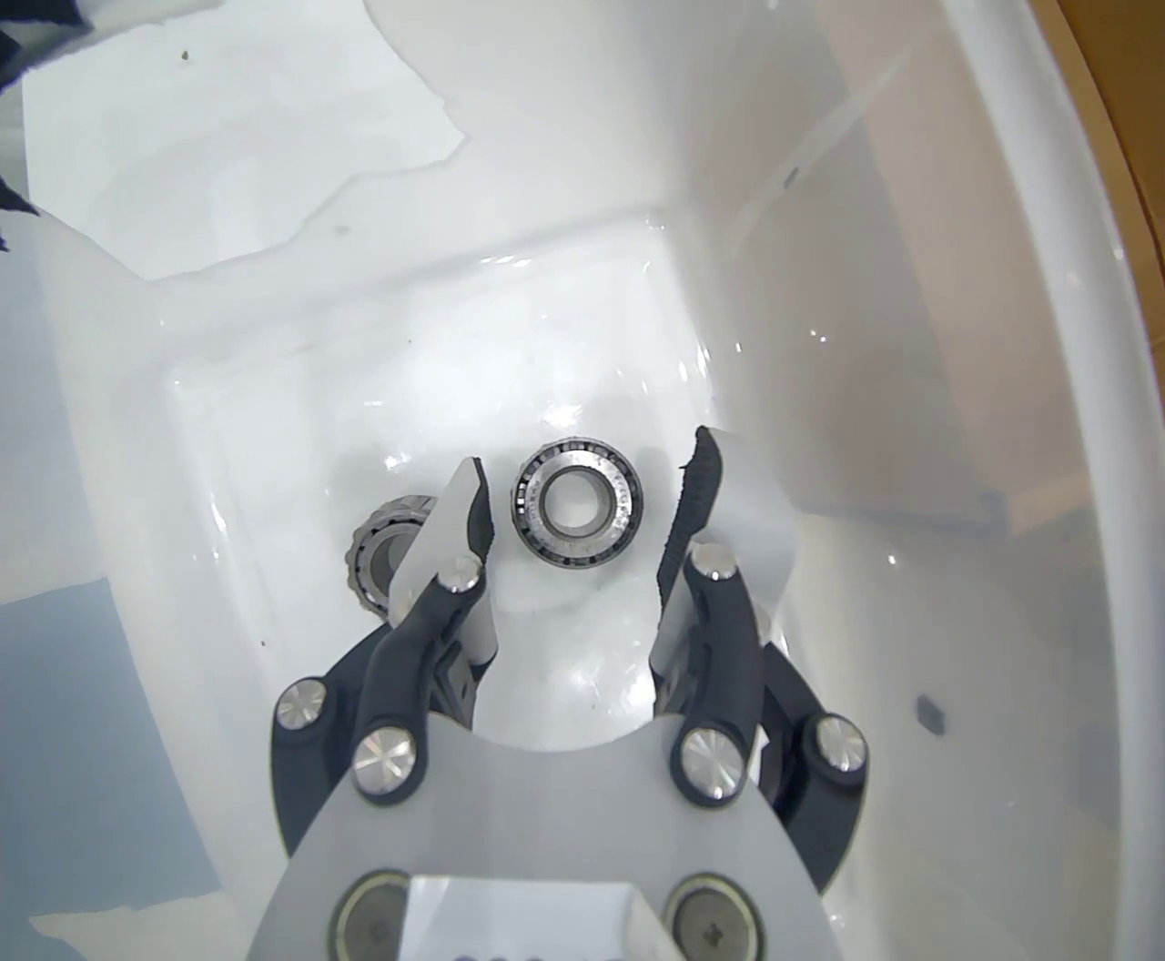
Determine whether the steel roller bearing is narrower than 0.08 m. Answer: yep
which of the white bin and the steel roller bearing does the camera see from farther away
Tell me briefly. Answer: The steel roller bearing, by depth.
